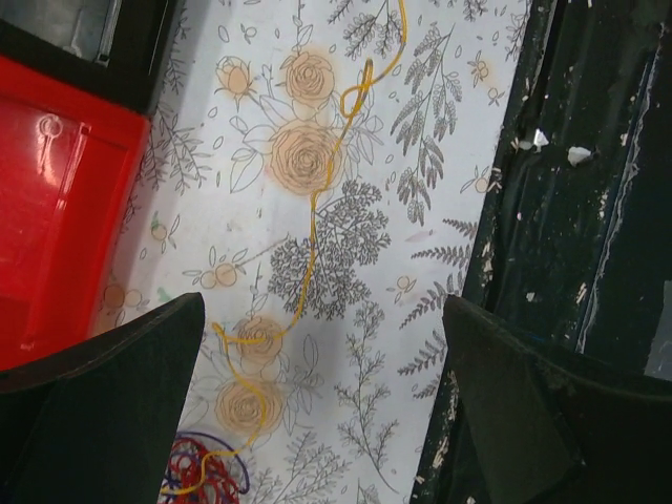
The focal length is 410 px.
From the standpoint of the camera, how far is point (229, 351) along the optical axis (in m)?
0.23

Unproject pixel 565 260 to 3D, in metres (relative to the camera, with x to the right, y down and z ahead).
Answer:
(0.151, 0.003, 0.259)

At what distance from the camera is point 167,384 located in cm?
11.7

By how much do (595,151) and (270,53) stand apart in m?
0.20

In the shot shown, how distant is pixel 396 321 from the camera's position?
0.807 feet

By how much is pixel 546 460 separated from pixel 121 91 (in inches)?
7.46

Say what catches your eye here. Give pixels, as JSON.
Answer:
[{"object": "yellow wire", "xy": [313, 223]}]

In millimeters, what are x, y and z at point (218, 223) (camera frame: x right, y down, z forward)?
(-59, -18, 223)

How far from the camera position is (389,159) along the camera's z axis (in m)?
0.23

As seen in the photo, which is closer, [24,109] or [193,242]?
[24,109]

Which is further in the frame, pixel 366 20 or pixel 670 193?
pixel 670 193

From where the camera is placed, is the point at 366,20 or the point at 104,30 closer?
the point at 104,30

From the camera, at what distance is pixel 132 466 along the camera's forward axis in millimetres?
97

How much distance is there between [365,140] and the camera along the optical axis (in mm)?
227

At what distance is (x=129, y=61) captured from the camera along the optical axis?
0.555 ft

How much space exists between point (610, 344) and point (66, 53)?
0.34 meters

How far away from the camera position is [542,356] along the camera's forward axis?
90 mm

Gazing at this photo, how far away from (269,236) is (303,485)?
15.7 centimetres
